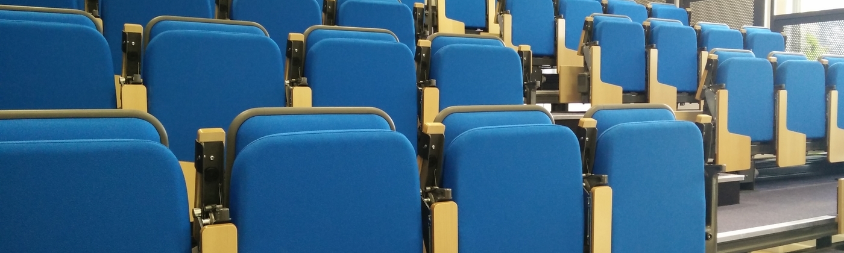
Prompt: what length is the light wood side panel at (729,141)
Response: 0.38 metres

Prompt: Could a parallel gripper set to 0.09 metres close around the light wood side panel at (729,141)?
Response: no

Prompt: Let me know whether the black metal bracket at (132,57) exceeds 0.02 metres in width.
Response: yes

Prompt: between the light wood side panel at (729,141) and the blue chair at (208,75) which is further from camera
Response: the light wood side panel

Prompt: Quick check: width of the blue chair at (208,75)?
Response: 0.45 metres

